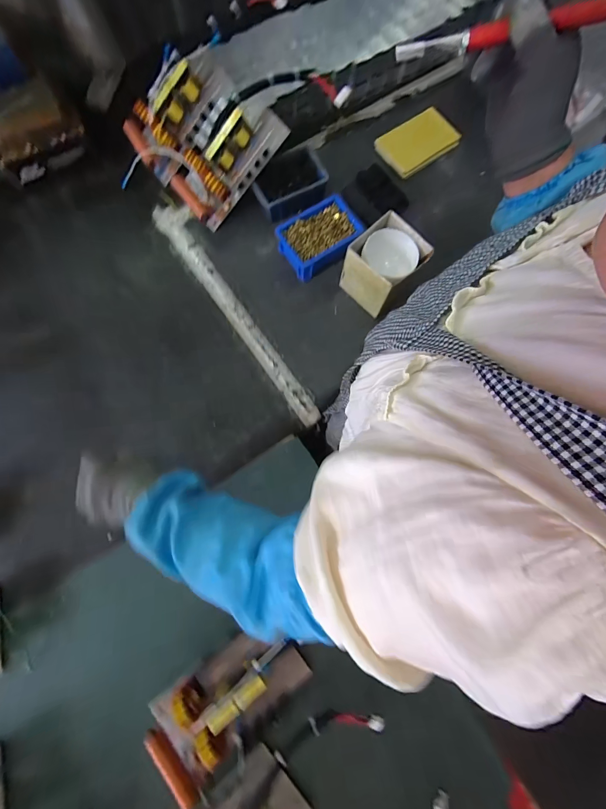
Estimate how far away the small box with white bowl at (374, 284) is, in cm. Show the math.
Edges: (414, 229), (350, 298)
Real size ≈ 17.1 cm
Size in the image = sqrt((414 - 350)^2 + (298 - 229)^2) = 94 px
Focal length ≈ 300 px
Depth = focal length * real size / size in the image = 300 * 17.1 / 94 = 54.6 cm
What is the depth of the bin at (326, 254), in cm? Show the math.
Edges: (285, 259), (353, 212)
Real size ≈ 15.9 cm
Size in the image = sqrt((353 - 285)^2 + (259 - 212)^2) = 83 px
Depth = focal length * real size / size in the image = 300 * 15.9 / 83 = 57.5 cm
